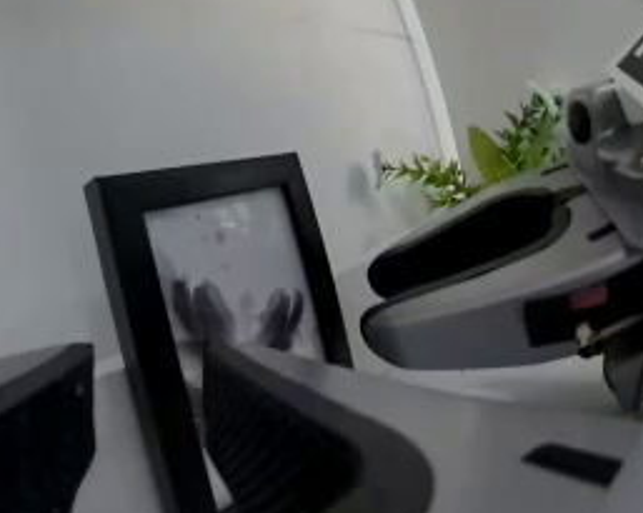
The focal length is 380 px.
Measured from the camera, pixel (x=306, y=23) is 305 mm away.
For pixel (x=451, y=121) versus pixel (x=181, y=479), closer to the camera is pixel (x=181, y=479).
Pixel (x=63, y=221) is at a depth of 161 mm.
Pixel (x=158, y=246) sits 130 mm from the camera.
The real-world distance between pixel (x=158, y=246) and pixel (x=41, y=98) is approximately 115 mm.
